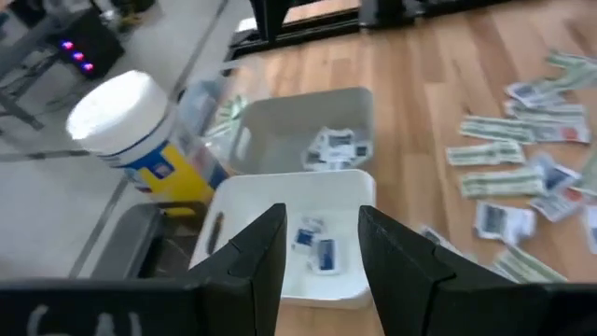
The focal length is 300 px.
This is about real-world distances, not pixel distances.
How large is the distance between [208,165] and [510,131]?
40.8 centimetres

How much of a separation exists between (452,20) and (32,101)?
409.5 centimetres

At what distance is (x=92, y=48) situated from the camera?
115.63 inches

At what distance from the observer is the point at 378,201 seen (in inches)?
15.69

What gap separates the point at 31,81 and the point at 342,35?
3.526 m

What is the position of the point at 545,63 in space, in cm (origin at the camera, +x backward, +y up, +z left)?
(-45.0, 16.1, -36.9)

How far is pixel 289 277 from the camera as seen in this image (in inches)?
14.41

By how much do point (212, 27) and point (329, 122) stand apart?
10.112 ft

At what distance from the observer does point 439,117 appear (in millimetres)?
450

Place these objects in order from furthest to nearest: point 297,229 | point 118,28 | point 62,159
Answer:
point 118,28 > point 62,159 > point 297,229

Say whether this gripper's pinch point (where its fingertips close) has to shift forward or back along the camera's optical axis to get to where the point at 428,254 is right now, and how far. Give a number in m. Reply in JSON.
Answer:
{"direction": "back", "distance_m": 0.040}

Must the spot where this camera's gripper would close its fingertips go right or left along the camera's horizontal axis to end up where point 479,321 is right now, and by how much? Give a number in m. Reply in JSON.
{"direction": "right", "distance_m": 0.019}

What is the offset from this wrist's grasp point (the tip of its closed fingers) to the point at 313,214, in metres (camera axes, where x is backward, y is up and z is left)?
(-0.299, -0.039, -0.008)

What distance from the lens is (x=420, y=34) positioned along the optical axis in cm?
58.4

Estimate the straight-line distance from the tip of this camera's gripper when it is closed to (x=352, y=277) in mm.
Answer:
263

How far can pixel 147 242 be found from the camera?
439 millimetres

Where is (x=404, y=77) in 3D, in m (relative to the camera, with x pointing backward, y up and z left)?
(-0.523, 0.161, -0.181)

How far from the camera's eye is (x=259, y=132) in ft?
1.608

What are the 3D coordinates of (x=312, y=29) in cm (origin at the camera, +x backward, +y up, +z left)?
(-68.5, 32.2, -2.6)

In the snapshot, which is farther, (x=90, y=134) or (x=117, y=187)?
(x=117, y=187)

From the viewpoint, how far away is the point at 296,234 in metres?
0.393

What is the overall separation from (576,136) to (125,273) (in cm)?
60.4

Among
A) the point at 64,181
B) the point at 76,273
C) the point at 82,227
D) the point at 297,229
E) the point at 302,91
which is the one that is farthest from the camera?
the point at 64,181

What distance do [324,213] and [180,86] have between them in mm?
2482

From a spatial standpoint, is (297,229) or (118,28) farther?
(118,28)

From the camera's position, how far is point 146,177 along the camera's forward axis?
0.354 metres

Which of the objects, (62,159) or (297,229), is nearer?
(297,229)
